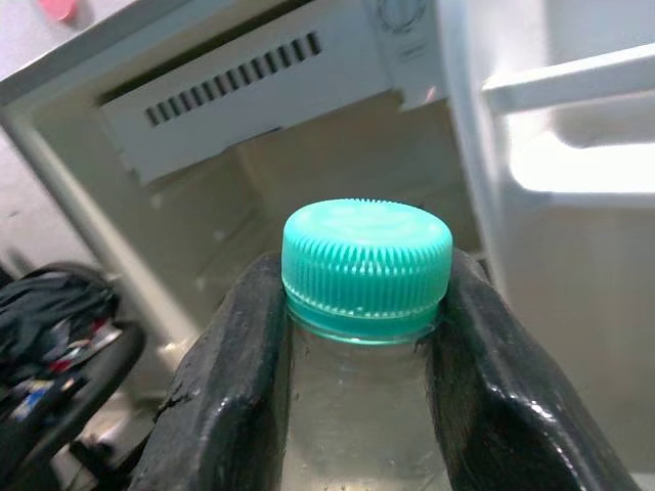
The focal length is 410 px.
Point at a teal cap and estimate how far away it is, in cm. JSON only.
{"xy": [366, 262], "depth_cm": 6.4}
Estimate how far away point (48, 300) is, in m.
1.02
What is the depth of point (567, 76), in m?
0.15
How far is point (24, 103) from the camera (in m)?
0.42
